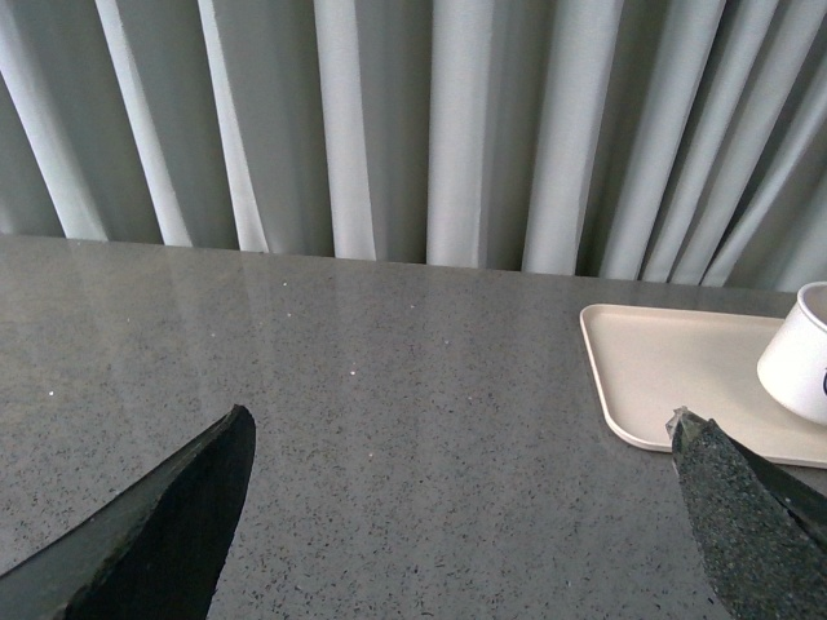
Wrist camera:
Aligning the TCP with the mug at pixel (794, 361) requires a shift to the right.
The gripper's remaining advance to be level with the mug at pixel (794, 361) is 26.5cm.
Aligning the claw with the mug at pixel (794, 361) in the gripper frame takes 30.3cm to the right and 17.0cm down.
